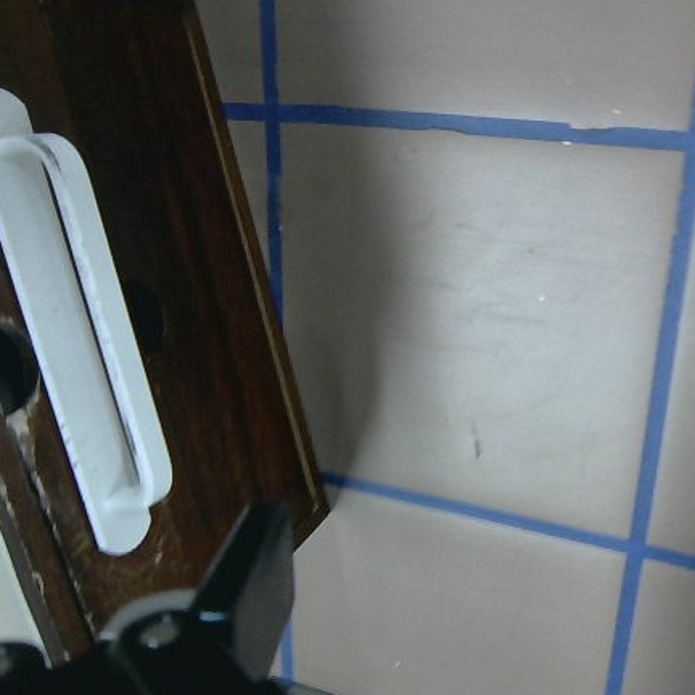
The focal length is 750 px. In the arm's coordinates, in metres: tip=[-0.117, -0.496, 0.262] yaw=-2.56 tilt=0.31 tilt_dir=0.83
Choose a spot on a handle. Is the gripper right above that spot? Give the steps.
Handle: pixel (90, 367)
Spot straight below the gripper: (640, 273)
Offset right in the image ≈ -0.211 m
Offset up in the image ≈ -0.018 m
Image right, in the arm's axes = (cos(yaw), sin(yaw)) = (cos(-2.56), sin(-2.56)) = (-0.836, -0.549)
Image up, in the arm's axes = (-sin(yaw), cos(yaw)) = (0.549, -0.836)
Move = offset right × image right + offset up × image up = -0.211 × (-0.836, -0.549) + (-0.018) × (0.549, -0.836) = (0.167, 0.131) m
New position = tip + move = (-0.117, -0.496) + (0.167, 0.131) = (0.050, -0.365) m
Length of the move = √(0.167² + 0.131²) = 0.212 m
Lined up (within 0.02 m)? 0.212 ≥ 0.02, so no
